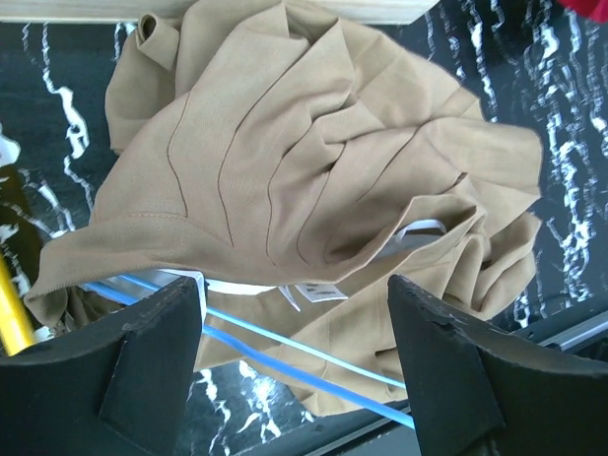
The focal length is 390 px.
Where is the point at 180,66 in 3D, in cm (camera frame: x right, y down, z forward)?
(-8.8, -11.6, 27.5)

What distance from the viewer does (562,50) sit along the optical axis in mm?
499

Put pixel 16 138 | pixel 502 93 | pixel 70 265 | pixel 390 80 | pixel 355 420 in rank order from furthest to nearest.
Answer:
pixel 502 93 → pixel 355 420 → pixel 390 80 → pixel 16 138 → pixel 70 265

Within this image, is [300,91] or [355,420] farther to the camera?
[355,420]

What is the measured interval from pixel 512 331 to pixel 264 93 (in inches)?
16.11

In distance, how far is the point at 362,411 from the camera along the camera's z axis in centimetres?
38.9

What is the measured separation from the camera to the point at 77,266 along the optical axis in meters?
0.188

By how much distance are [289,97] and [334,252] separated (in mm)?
122

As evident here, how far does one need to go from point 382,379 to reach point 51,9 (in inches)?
14.37

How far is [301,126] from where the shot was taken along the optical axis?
11.22 inches

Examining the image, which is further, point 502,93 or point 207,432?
point 502,93

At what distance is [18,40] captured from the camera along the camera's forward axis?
0.902 feet

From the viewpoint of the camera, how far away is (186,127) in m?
0.251

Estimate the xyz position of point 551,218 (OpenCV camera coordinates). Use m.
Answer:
(0.320, -0.013, 0.492)

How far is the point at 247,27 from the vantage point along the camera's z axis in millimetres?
266

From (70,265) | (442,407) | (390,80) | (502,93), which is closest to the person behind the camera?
(442,407)

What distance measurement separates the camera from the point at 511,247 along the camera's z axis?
375 mm

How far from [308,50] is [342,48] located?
0.029 metres

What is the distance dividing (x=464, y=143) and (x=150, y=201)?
0.263 meters

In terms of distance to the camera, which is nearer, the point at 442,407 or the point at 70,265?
the point at 442,407

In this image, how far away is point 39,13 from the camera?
0.274 m

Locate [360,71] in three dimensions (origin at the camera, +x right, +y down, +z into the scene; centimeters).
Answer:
(4.7, -13.1, 32.0)

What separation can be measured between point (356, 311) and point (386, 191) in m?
0.098
